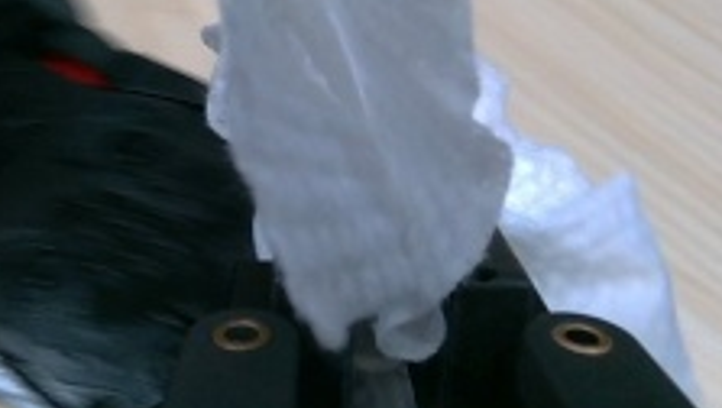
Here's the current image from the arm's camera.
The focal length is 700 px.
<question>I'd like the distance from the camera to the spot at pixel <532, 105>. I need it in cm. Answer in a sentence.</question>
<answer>From where the picture was taken, the spot at pixel <532, 105> is about 19.2 centimetres away.</answer>
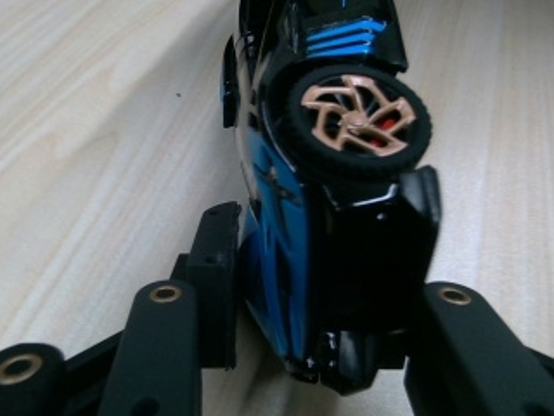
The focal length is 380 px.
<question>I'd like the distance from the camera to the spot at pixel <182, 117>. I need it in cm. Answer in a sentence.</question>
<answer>From where the picture was taken, the spot at pixel <182, 117> is about 14.1 centimetres away.</answer>
